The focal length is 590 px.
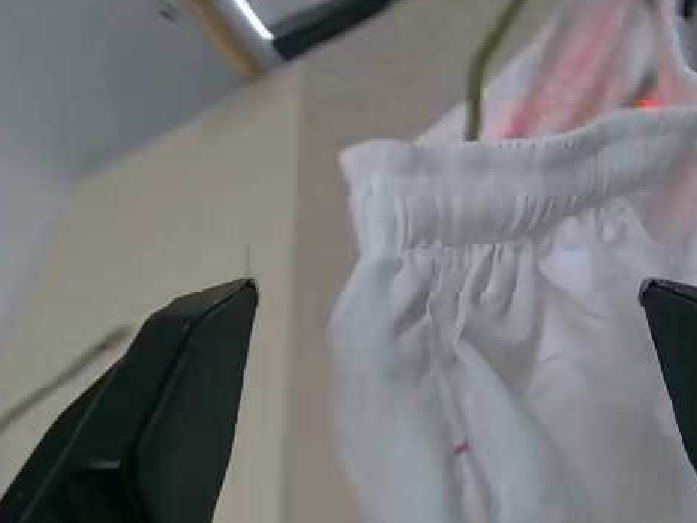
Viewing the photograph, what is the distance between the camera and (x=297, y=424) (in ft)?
1.19

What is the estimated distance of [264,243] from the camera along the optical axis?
0.54m

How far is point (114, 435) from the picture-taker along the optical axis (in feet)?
0.21

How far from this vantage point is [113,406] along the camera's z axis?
0.07 metres

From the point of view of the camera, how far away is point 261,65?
80.5 centimetres

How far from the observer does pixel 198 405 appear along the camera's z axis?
0.07m

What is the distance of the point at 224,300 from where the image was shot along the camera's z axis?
8.8 centimetres

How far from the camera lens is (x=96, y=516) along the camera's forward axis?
0.204 feet

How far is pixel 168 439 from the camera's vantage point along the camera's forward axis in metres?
0.07
